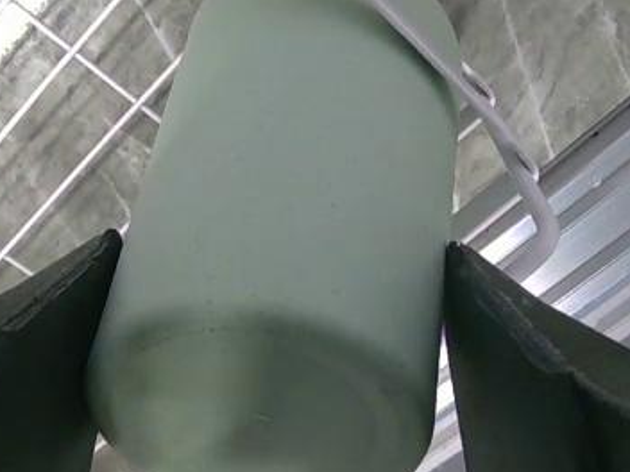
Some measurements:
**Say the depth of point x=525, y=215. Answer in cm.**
Roughly 31.0 cm.

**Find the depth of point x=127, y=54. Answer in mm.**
Maybe 270 mm.

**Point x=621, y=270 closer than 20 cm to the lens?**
No.

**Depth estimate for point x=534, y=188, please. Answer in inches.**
Roughly 6.8 in from the viewpoint.

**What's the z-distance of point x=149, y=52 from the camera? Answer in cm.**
About 27.0 cm.

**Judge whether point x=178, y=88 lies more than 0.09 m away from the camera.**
Yes.

